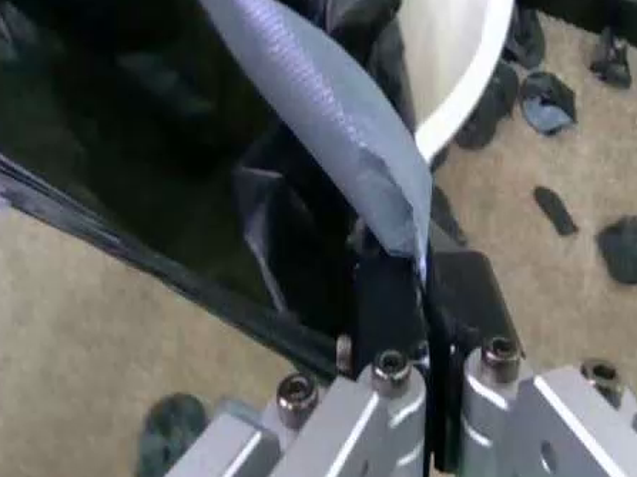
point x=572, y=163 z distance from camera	49.1 cm.
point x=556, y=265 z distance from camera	45.7 cm.
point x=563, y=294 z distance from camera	44.9 cm.
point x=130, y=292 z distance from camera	45.9 cm.
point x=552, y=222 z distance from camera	47.0 cm.
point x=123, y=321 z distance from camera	45.1 cm.
